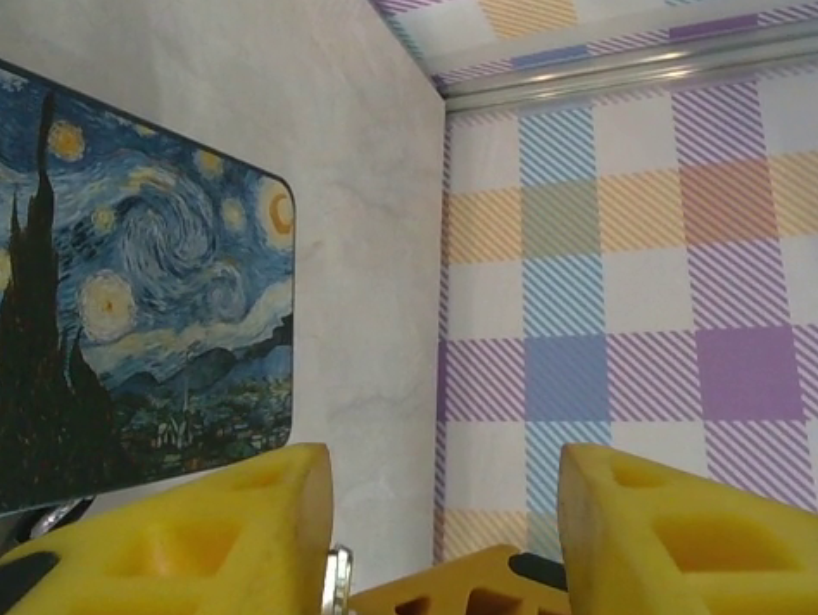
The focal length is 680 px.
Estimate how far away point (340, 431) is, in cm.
50.2
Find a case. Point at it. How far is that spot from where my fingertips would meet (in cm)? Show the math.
Where the fingertips would meet: pixel (444, 480), depth ≈ 9.3 cm
Case: pixel (97, 265), depth ≈ 22.0 cm
Ahead = object depth - fingertip depth = 22.0 - 9.3 = 12.7 cm
Right of the fingertips ≈ -11.2 cm
Down from the fingertips ≈ -2.2 cm
Total distance = √(ahead² + right² + down²) = √(12.7² + (-11.2)² + (-2.2)²) = 17.1 cm
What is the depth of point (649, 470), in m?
0.080
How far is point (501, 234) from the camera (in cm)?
78.5
